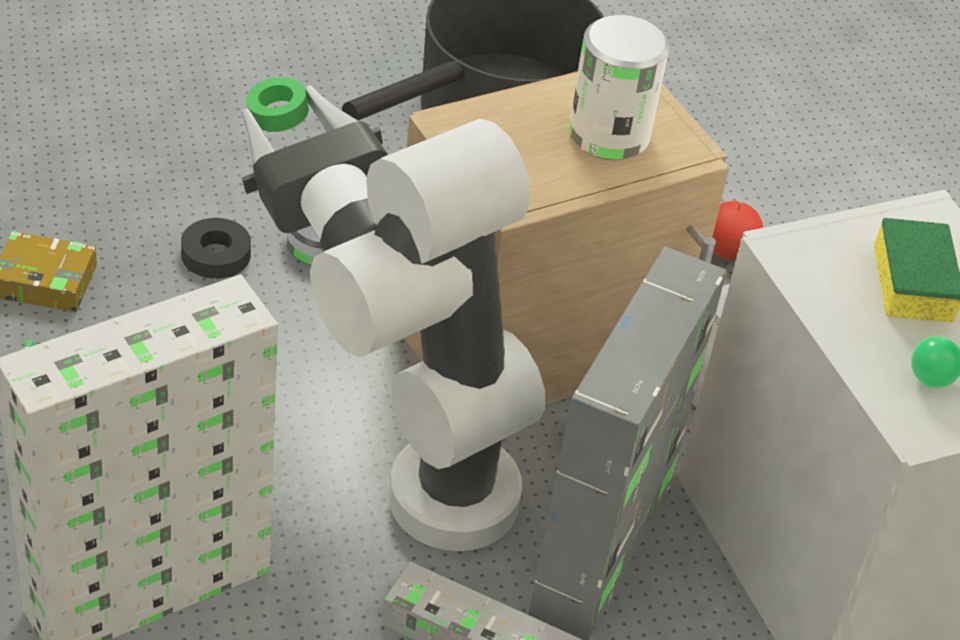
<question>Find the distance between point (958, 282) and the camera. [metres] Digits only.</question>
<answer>1.49</answer>
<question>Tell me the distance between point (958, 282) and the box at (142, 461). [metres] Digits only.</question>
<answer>0.65</answer>
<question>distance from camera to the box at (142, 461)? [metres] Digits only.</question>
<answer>1.45</answer>
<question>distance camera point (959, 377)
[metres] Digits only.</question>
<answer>1.46</answer>
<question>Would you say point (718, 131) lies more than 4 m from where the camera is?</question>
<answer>Nope.</answer>
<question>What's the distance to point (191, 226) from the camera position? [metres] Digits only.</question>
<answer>1.92</answer>
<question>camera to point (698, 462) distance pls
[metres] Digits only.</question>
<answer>1.72</answer>
